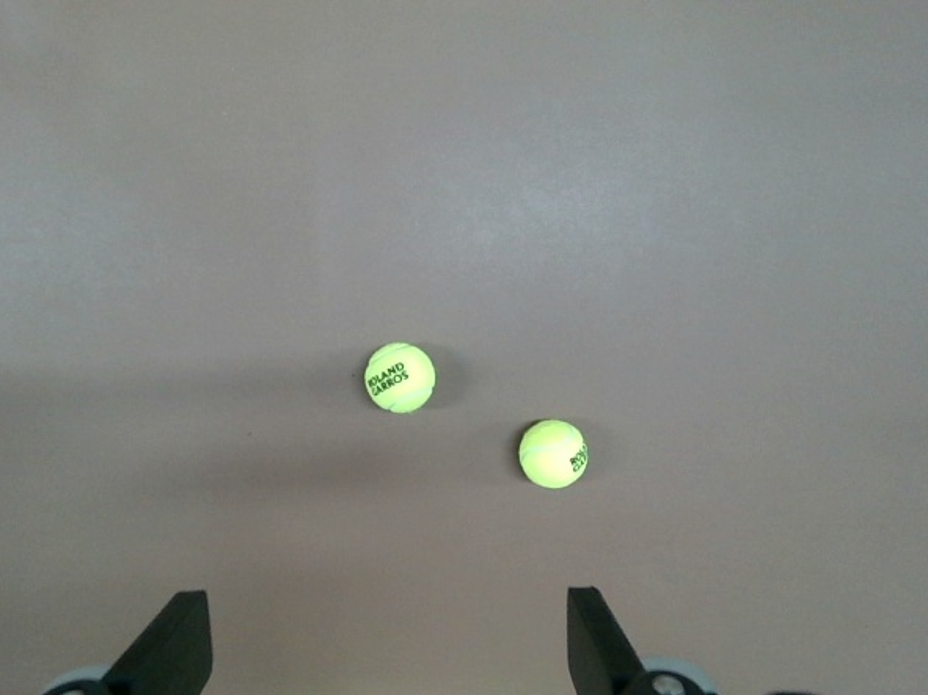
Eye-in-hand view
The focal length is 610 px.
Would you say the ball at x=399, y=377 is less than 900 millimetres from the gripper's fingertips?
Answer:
yes
